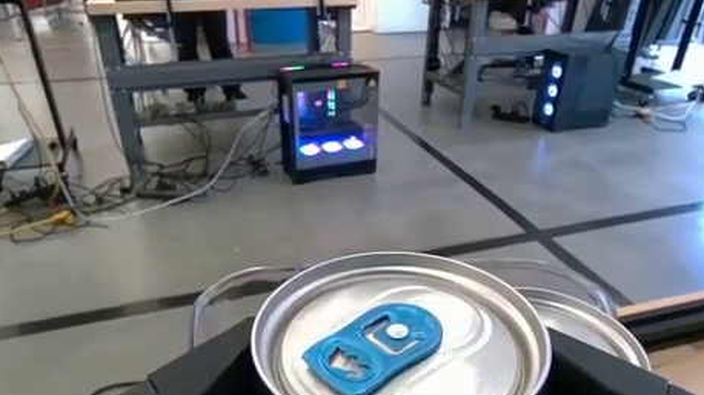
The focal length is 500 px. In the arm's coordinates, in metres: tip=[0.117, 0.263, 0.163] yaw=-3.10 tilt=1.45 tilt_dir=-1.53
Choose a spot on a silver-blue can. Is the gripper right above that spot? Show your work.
Silver-blue can: pixel (398, 378)
Going straight down, the gripper lands at: (392, 343)
Gap right in the image ≈ -0.001 m
Gap up in the image ≈ -0.026 m
Image right, in the arm's axes = (cos(yaw), sin(yaw)) = (cos(-3.10), sin(-3.10)) = (-0.999, -0.042)
Image up, in the arm's axes = (-sin(yaw), cos(yaw)) = (0.042, -0.999)
Move = gap right * image right + gap up * image up = -0.001 * (-0.999, -0.042) + (-0.026) * (0.042, -0.999) = (0.000, 0.026) m
New position = tip + move = (0.117, 0.263) + (0.000, 0.026) = (0.117, 0.289) m
Distance to move = sqrt(0.000^2 + 0.026^2) = 0.026 m
Lined up (within 0.02 m)? 0.026 >= 0.02, so no
